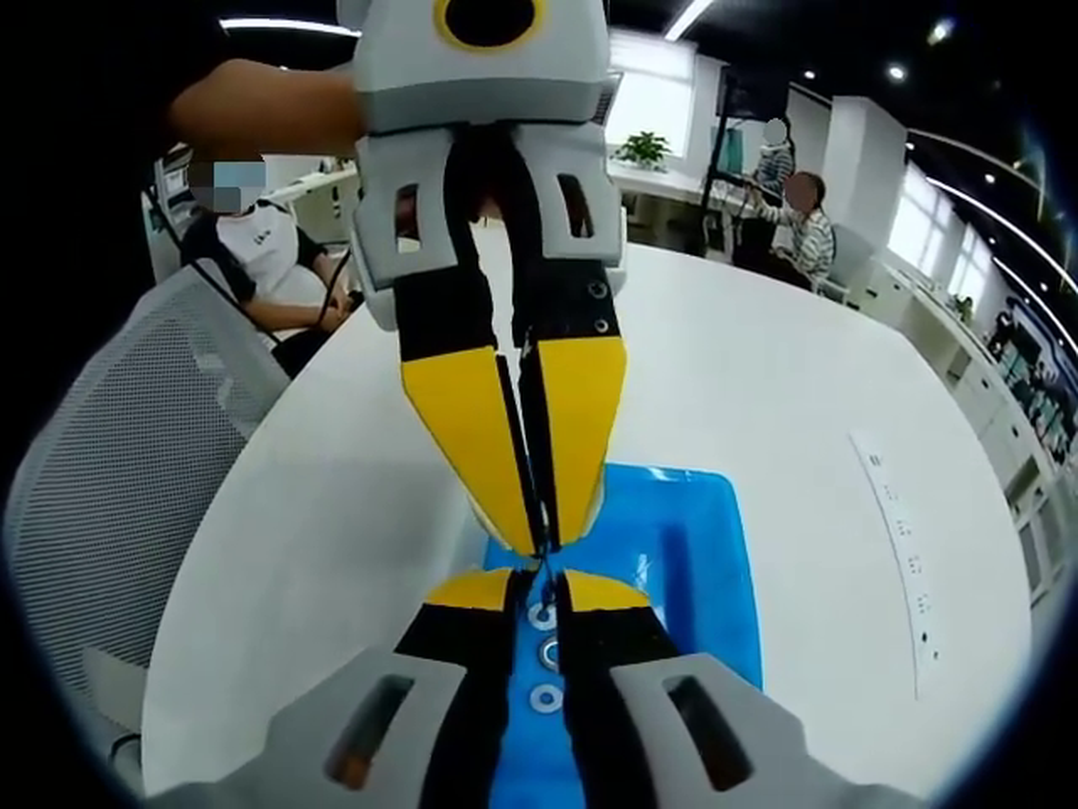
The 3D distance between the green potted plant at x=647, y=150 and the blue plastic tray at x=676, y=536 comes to three hundred ten centimetres.
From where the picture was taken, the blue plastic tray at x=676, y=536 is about twenty centimetres away.
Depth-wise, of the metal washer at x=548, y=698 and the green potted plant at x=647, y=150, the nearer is the metal washer.
